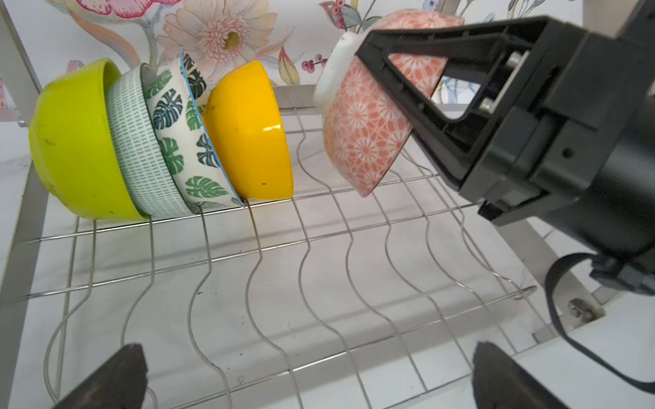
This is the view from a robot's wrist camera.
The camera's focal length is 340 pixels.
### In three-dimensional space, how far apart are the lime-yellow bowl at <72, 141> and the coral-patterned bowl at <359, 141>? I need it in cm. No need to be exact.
17 cm

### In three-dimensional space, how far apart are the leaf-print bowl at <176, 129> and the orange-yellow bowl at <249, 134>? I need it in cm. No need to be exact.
5 cm

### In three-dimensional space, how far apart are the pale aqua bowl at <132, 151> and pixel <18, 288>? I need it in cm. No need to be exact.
10 cm

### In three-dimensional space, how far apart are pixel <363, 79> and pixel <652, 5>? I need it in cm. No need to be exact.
11 cm

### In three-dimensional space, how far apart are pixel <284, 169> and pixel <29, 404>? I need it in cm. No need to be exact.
21 cm

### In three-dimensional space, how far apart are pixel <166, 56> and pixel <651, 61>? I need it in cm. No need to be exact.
43 cm

